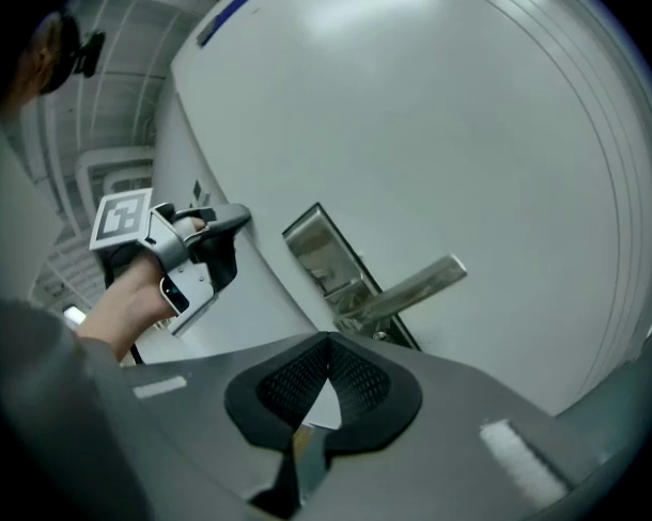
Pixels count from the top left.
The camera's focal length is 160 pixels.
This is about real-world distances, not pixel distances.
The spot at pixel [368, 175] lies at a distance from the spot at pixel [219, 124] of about twenty-nine centimetres.
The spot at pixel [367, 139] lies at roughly fifteen centimetres from the camera.
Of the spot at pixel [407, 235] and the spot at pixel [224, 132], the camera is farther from the spot at pixel [224, 132].
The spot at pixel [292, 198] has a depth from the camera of twenty centimetres.
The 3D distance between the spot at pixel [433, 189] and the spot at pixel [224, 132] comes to thirty-three centimetres.
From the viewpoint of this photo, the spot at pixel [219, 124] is twenty centimetres away.
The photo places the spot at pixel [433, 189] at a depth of fourteen centimetres.
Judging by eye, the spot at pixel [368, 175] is sixteen centimetres from the camera.
